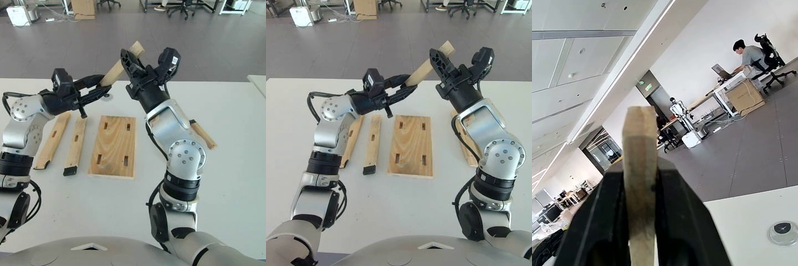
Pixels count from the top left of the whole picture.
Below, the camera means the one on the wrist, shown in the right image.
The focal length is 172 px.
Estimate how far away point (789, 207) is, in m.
0.373
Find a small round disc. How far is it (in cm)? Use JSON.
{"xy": [784, 232], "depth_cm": 33.6}
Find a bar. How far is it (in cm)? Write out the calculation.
Location: (640, 163)
Edge pixels: (623, 186), (655, 185)
Apparent span = √((655 - 623)² + (186 - 185)²) = 32 px
Physical span ≈ 1.3 cm
Distance = focal length · physical span / apparent span = 172 · 1.3 / 32 = 7.0 cm
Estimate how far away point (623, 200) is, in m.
0.070
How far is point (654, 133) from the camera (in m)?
0.068
